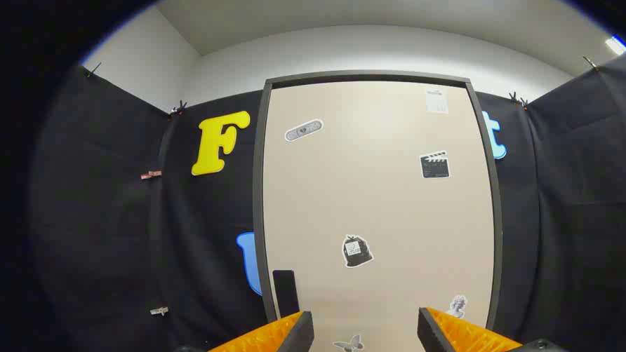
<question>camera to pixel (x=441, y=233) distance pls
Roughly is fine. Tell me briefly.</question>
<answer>Pixel (x=441, y=233) sits 27cm from the camera.</answer>
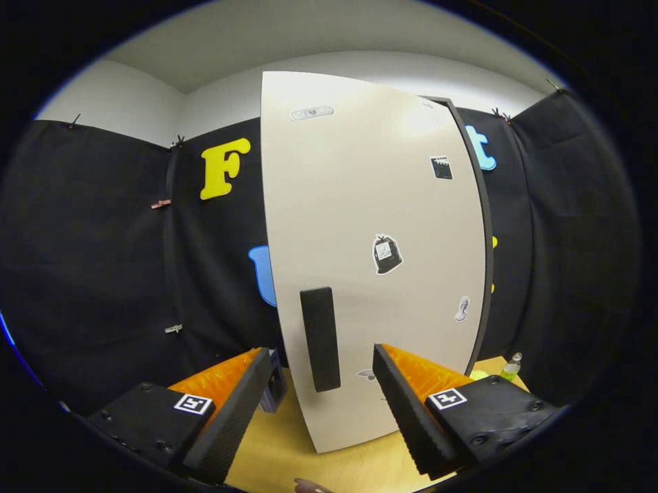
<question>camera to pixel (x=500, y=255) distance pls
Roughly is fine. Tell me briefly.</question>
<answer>Pixel (x=500, y=255) sits 82cm from the camera.</answer>
